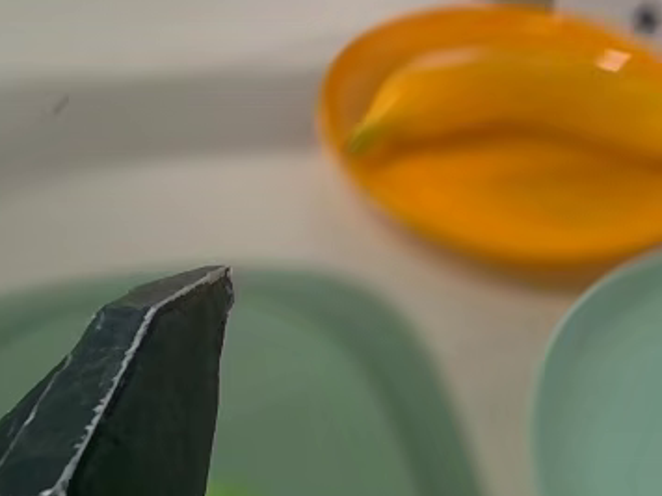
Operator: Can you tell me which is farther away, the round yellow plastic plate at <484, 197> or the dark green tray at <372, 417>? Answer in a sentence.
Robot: Given the round yellow plastic plate at <484, 197> and the dark green tray at <372, 417>, the farther one from the lens is the round yellow plastic plate.
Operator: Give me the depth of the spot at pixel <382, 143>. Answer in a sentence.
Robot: From the viewpoint of this photo, the spot at pixel <382, 143> is 33.7 cm away.
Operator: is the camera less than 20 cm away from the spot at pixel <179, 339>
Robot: Yes.
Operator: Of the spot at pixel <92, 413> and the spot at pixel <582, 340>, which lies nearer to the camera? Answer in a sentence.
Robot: From the camera's viewpoint, the closer of the spot at pixel <92, 413> and the spot at pixel <582, 340> is the spot at pixel <92, 413>.
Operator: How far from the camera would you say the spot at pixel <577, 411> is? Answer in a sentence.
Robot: In this image, the depth of the spot at pixel <577, 411> is roughly 24.2 cm.
